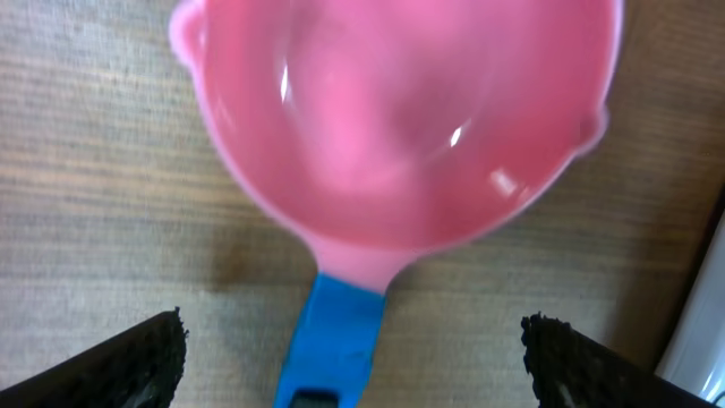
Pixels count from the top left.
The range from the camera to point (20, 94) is 0.090 m.
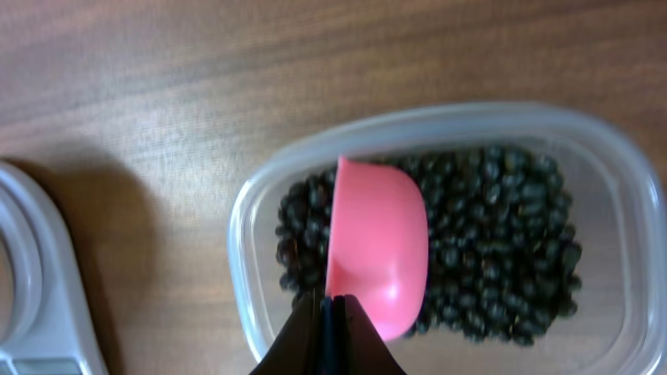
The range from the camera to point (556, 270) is 0.148 m.
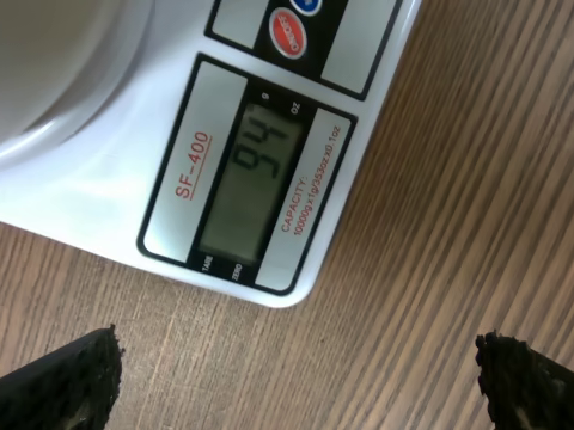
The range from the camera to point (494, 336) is 0.155 m.
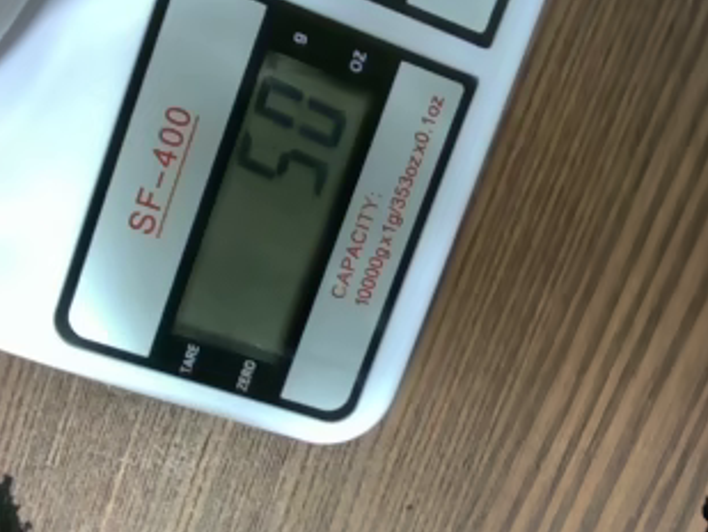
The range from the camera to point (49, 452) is 0.157 m.
